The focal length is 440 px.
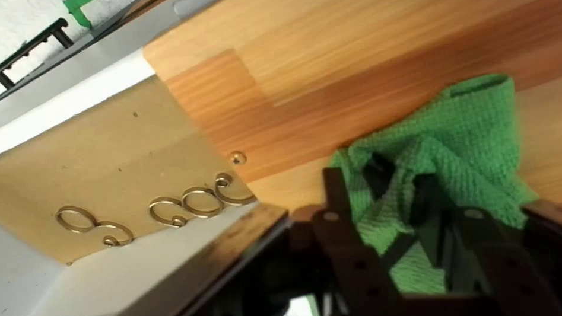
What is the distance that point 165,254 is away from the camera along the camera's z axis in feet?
1.236

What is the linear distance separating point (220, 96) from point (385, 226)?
0.085m

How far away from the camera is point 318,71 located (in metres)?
0.165

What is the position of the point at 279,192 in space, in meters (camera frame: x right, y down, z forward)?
(-0.001, 0.017, 0.209)

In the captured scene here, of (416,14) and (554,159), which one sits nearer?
(416,14)

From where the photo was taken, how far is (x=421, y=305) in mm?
91

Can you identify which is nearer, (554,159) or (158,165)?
(554,159)

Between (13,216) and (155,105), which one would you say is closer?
(155,105)

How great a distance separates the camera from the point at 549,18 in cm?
13.4

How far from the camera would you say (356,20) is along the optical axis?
14.9 cm

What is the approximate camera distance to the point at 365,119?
0.173 m

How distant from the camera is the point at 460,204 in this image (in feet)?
0.490

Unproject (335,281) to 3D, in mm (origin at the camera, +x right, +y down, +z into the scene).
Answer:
(12, 26, 93)

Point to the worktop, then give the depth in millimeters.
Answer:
(347, 64), 160 millimeters

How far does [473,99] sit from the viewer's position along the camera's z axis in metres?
0.149

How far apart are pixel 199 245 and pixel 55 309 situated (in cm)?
16.1

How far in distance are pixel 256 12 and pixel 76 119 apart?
0.736 ft

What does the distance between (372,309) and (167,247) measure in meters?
0.328
